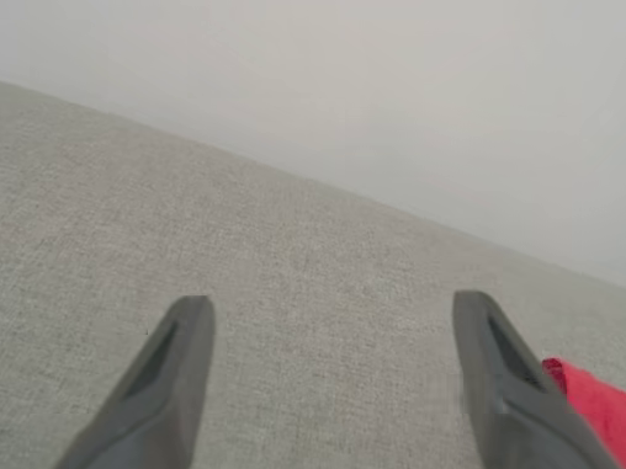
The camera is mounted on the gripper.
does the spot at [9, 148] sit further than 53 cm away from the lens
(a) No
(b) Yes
a

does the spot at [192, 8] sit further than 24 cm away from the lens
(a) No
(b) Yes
b

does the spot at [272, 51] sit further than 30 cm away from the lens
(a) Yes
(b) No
a

